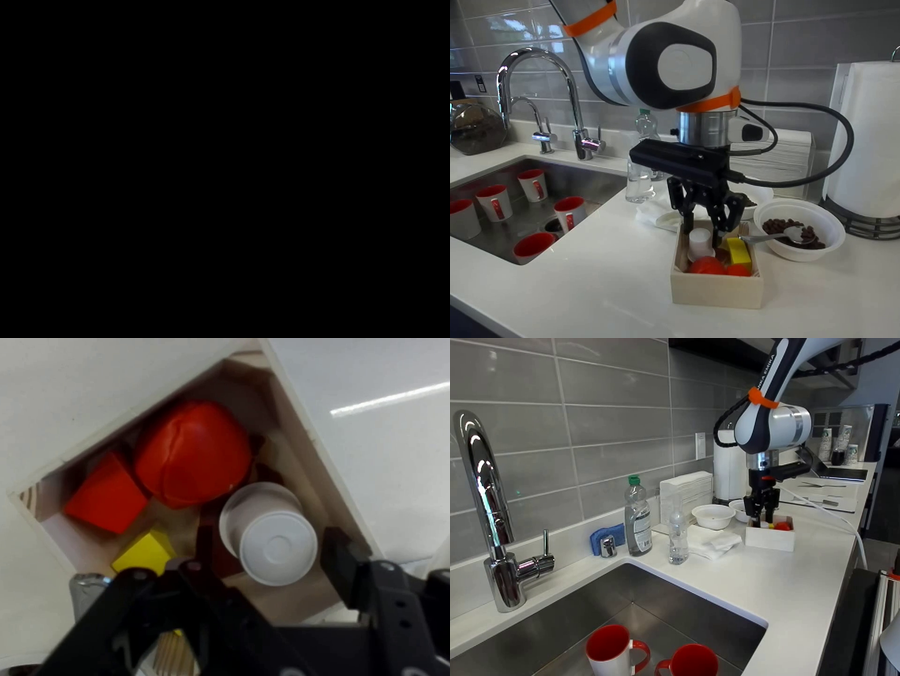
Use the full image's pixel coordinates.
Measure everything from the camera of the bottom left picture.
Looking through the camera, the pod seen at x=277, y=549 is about sixteen centimetres away.
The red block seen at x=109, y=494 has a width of three centimetres.
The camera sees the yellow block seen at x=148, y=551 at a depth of nineteen centimetres.
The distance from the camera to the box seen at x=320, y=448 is fifteen centimetres.
